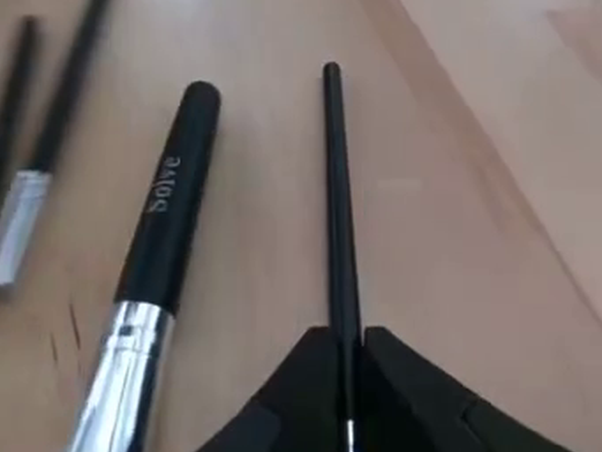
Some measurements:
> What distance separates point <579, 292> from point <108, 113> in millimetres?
distance from point <579, 292> to point <108, 113> is roughly 99 mm
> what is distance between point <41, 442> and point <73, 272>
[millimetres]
Straight-line distance, point <41, 442> to point <73, 272>: 29 mm.
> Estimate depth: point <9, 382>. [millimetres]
Relative to the camera, point <9, 382> sits at a depth of 86 mm.
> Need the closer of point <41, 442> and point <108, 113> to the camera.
When point <41, 442> and point <108, 113> are compared by distance to the camera, the closer is point <41, 442>.
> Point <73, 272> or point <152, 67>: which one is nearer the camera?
Of point <73, 272> and point <152, 67>, the shallower in depth is point <73, 272>.
